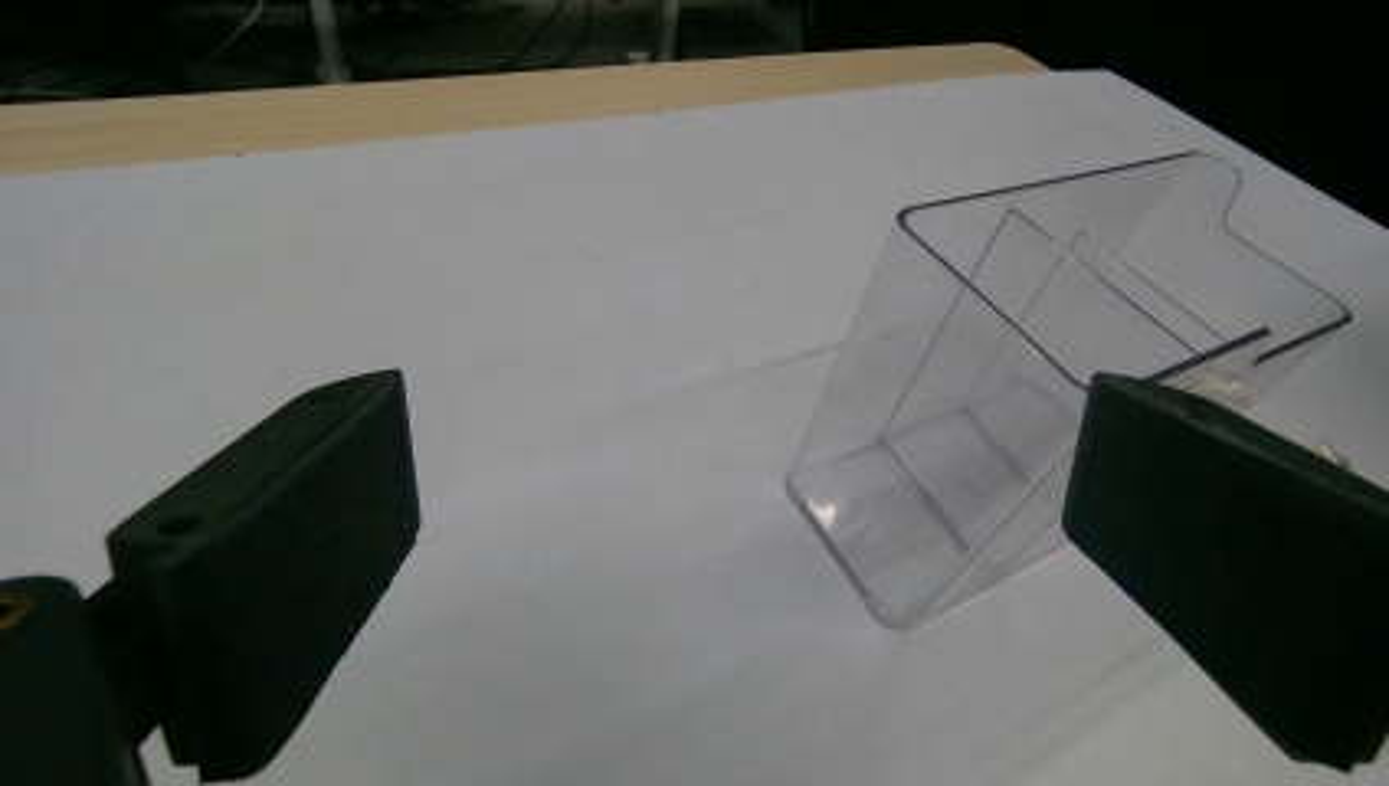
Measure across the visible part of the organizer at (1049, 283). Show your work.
Physical span ≈ 15.9 cm
Edge pixels: (806, 513), (1237, 186)
Apparent span = √((1237 - 806)² + (513 - 186)²) = 541 px
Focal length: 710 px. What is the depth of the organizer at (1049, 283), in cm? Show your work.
Distance = focal length · physical span / apparent span = 710 · 15.9 / 541 = 20.9 cm
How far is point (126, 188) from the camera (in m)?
0.274
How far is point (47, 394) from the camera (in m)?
0.210
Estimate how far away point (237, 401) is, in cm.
21.9
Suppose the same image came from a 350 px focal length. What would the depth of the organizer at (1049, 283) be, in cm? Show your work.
Distance = focal length · physical span / apparent span = 350 · 15.9 / 541 = 10.3 cm
